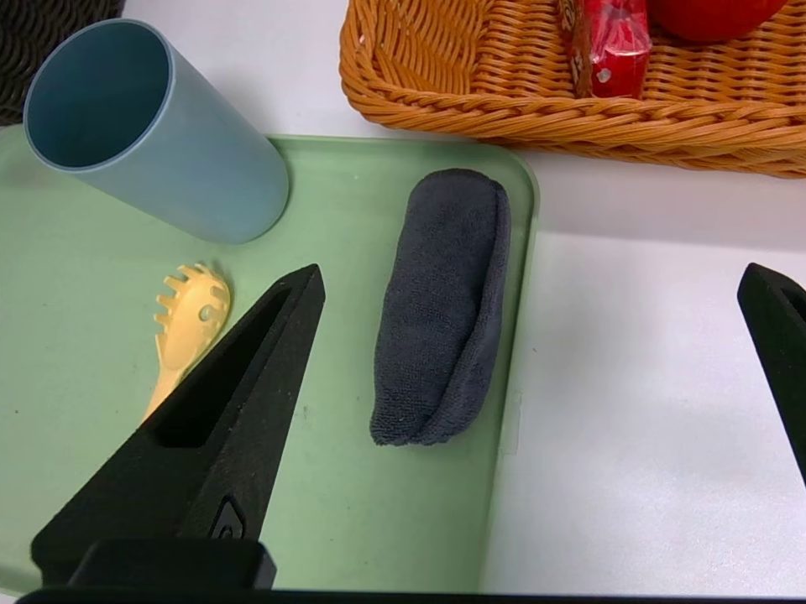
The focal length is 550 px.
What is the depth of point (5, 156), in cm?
36.8
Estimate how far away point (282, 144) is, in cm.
32.8
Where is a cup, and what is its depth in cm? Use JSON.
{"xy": [149, 143], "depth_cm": 21.4}
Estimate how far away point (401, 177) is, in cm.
31.5
